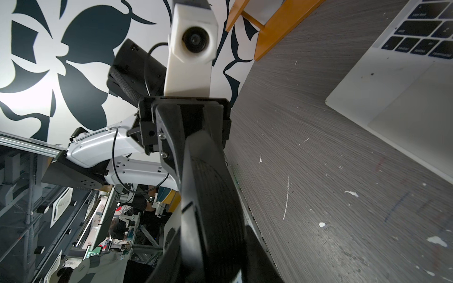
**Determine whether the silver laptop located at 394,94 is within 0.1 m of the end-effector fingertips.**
No

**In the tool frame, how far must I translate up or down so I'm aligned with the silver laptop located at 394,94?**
Up: 0.049 m

